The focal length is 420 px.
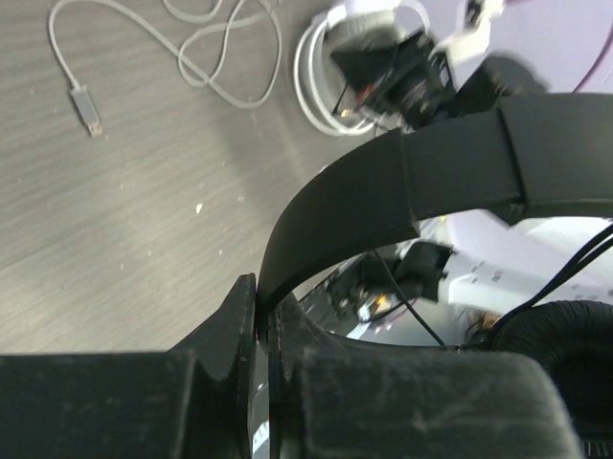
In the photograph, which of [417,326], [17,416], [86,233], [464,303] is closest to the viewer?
[17,416]

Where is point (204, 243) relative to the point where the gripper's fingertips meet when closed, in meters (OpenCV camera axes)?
(-0.109, -0.002, 0.352)

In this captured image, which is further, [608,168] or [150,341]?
[150,341]

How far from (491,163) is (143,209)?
426 millimetres

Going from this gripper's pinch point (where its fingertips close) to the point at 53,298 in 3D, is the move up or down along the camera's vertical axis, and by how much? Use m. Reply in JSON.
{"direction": "down", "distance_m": 0.048}

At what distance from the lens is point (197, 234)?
493 millimetres

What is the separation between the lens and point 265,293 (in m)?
0.104

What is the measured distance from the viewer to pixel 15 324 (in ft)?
1.153

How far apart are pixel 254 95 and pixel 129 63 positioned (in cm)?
17.6

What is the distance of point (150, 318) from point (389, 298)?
0.451 m

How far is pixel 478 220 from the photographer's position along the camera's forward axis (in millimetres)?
903

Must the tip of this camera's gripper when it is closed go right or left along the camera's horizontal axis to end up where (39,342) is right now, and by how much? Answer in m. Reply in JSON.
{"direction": "left", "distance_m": 0.234}

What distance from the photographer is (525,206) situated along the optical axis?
0.071 meters

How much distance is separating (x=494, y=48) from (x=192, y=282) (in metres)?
0.631

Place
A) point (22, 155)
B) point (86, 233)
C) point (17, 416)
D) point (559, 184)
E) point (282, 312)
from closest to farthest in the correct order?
1. point (17, 416)
2. point (559, 184)
3. point (282, 312)
4. point (22, 155)
5. point (86, 233)

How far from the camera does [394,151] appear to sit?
0.272 feet

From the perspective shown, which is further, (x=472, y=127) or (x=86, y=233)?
(x=86, y=233)

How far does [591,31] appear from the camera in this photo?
0.646 m

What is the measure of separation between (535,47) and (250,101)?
475 millimetres

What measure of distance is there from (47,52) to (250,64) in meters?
0.258

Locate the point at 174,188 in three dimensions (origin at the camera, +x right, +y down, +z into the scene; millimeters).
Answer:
(-155, -48, 473)

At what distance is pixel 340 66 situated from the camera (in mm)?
522

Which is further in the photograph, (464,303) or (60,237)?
(464,303)

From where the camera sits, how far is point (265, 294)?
104 mm

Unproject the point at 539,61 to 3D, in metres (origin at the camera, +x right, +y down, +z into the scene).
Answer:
(0.371, -0.269, 0.698)

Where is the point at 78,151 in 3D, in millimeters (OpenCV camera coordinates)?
(-229, -79, 395)

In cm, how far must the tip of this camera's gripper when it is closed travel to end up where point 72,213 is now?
32.5
